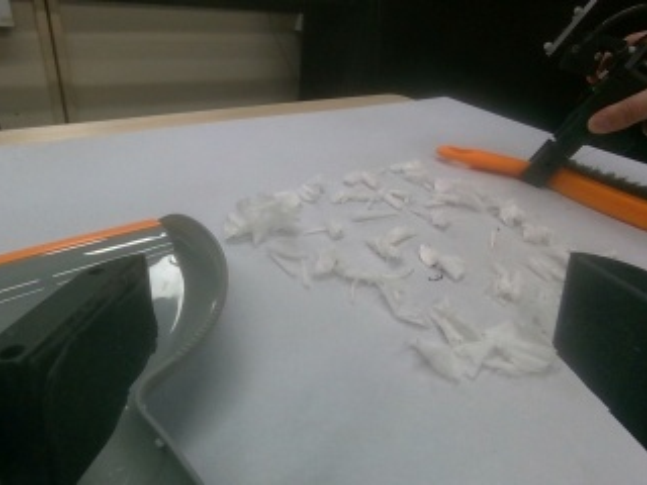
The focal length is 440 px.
> Which of these two is further from the camera: the point at (522,49), the point at (172,186)?
point at (522,49)
> Which object lies further away from the lens, the point at (320,229) or the point at (320,142)?
point at (320,142)
> How do the point at (209,403) and the point at (476,255) compare, which is closer to the camera?
point at (209,403)
> How far are the point at (320,142) and the point at (522,49) from each other, in mm?
750
> i need the depth for the point at (102,211)
In mm, please.
287
